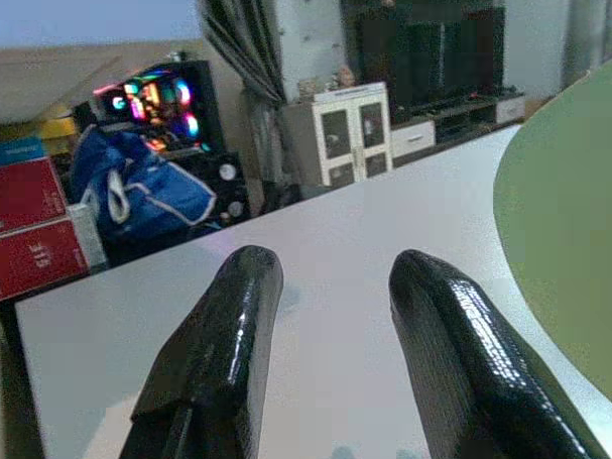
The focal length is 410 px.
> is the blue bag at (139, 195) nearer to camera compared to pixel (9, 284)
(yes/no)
no
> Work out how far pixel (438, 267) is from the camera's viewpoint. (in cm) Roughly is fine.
about 8 cm
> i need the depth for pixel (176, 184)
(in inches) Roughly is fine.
about 34 in
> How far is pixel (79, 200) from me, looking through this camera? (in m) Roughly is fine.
about 0.76 m
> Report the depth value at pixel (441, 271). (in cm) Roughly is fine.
about 8 cm
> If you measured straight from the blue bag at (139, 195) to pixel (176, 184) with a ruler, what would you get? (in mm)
about 96 mm
